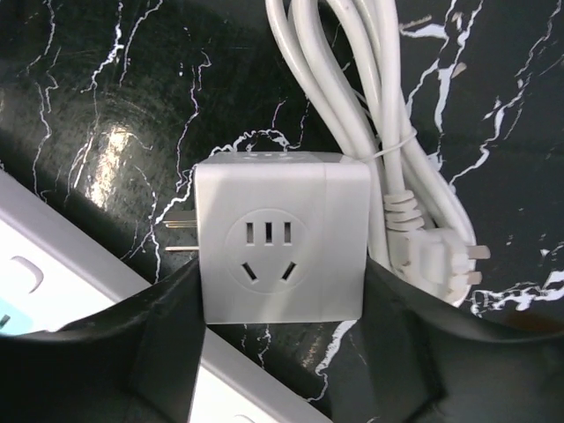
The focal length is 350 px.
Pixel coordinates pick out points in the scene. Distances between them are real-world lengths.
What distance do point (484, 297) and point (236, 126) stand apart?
0.542 feet

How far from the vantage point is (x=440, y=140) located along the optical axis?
171 mm

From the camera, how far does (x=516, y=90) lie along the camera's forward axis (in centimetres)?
16.6

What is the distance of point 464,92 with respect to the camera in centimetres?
16.5

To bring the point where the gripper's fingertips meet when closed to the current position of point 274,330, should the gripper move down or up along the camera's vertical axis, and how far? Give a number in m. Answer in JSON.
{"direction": "down", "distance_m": 0.045}

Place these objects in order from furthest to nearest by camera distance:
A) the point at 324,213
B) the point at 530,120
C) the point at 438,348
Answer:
the point at 530,120 > the point at 324,213 > the point at 438,348

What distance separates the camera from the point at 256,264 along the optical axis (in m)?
0.12

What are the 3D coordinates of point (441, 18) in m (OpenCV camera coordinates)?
(0.071, -0.090, 0.157)

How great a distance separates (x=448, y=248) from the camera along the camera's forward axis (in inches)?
5.88

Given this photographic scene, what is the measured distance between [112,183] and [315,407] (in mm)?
171

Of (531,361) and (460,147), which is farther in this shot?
(460,147)

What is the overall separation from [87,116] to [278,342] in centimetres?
15.2

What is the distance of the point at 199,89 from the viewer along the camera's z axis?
0.16m

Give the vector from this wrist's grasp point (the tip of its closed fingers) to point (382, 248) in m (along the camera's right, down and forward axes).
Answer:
(0.046, -0.004, 0.009)

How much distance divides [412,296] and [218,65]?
0.13 m

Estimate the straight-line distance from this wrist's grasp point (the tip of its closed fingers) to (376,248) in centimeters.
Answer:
4.5

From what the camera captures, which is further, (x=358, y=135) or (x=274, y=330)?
(x=274, y=330)

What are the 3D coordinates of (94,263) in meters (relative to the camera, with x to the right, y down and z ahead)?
(-0.087, 0.022, 0.156)

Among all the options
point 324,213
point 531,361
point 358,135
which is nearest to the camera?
point 531,361

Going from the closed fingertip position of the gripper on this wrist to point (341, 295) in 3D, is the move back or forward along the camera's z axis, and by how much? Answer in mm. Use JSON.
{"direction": "back", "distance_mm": 25}

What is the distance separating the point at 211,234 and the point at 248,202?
1.7 cm

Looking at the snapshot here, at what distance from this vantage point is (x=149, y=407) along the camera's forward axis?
8.0 cm

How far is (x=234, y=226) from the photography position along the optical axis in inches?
4.57

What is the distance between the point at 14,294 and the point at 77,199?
0.05 m

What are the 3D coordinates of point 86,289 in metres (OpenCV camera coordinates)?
(-0.087, 0.033, 0.150)

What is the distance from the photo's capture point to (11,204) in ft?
0.48

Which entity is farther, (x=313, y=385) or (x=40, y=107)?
(x=313, y=385)
